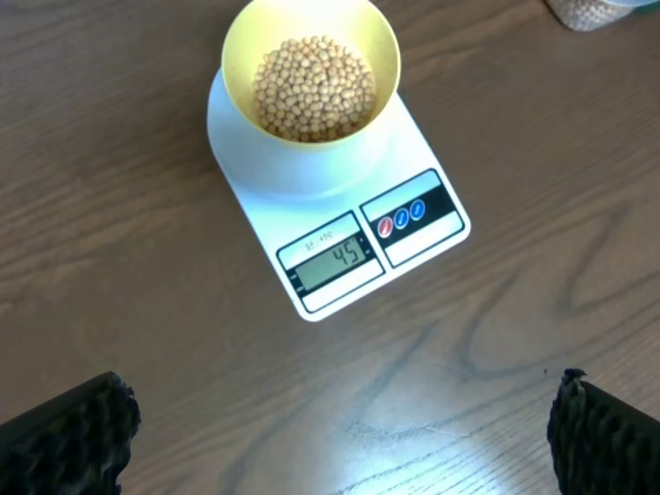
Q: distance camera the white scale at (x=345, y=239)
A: 34.2 centimetres
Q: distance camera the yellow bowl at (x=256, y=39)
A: 32.2 centimetres
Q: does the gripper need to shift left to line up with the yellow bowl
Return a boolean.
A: true
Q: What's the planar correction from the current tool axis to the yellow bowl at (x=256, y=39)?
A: 6.6 centimetres to the left, 6.6 centimetres up
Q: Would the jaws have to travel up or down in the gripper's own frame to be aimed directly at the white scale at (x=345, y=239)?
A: down
